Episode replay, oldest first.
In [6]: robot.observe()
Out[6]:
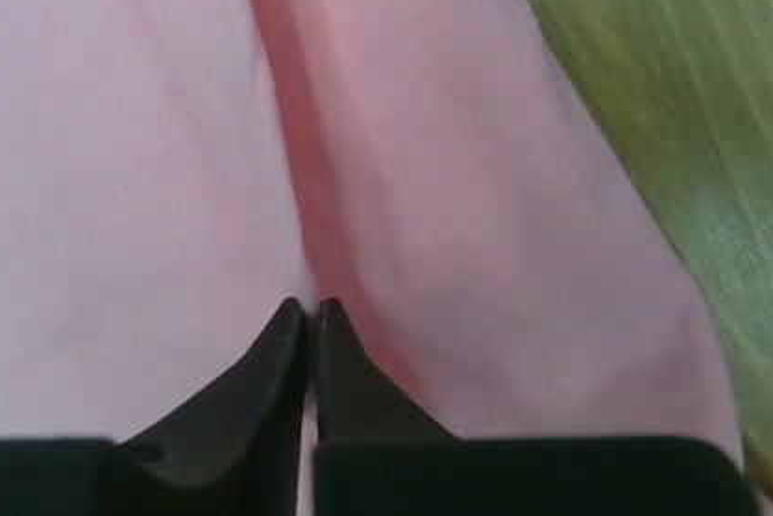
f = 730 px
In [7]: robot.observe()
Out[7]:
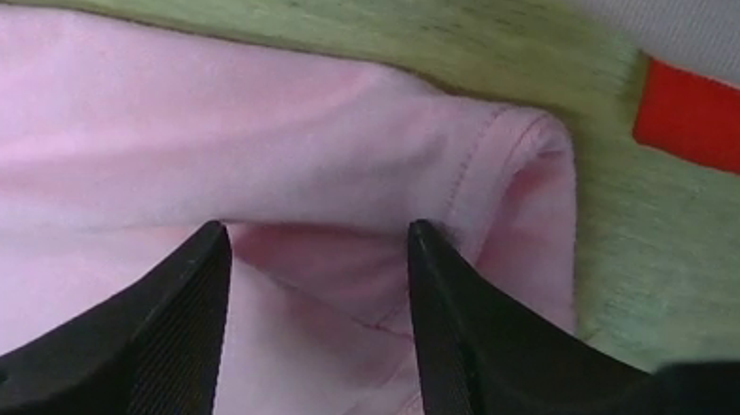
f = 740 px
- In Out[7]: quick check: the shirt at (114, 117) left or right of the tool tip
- Left.
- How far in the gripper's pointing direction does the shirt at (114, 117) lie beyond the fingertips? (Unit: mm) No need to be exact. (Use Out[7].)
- Approximately 27 mm.
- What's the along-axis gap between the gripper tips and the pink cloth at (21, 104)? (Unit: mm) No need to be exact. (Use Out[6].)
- Approximately 54 mm.
